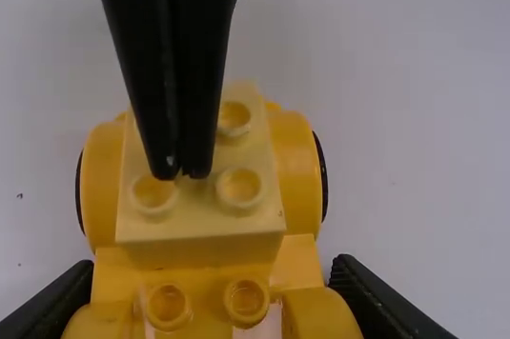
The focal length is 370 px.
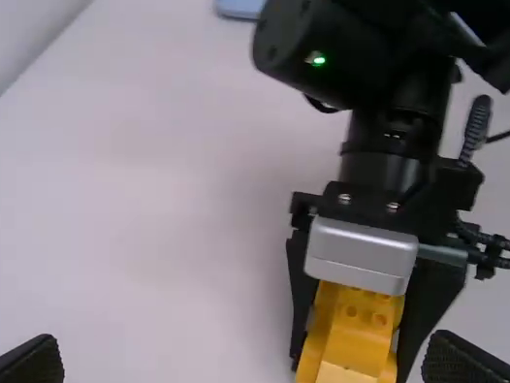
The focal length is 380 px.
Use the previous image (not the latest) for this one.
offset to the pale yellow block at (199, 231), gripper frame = Left by 3 millimeters, up by 25 millimeters, back by 11 millimeters
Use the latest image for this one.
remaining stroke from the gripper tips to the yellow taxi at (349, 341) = 92 millimeters
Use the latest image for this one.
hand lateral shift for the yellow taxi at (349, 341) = Right by 61 millimeters
